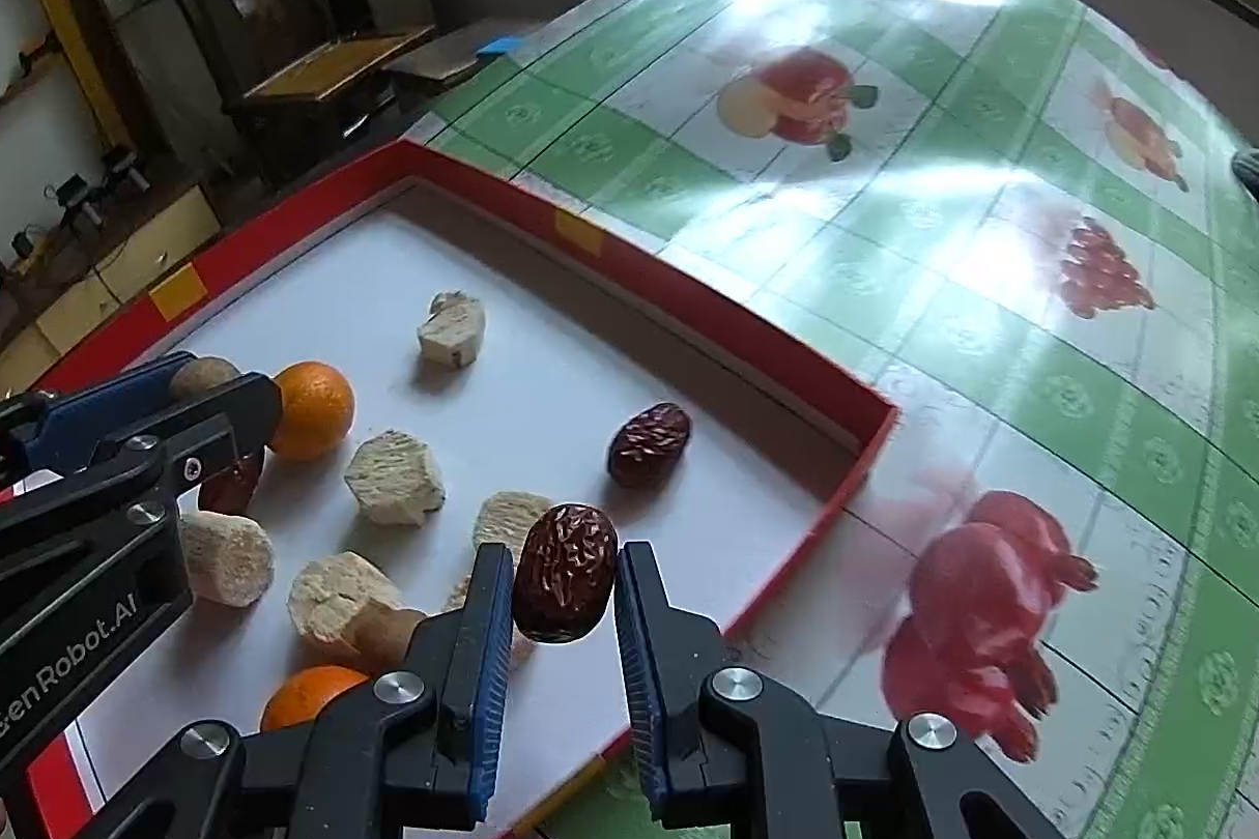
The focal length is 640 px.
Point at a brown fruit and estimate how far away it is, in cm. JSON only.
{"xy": [566, 567], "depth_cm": 12.0}
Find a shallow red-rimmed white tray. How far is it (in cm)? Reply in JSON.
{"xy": [600, 328], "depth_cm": 23.5}
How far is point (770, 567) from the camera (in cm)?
17.0
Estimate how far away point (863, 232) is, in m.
0.259
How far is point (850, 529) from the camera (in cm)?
17.6
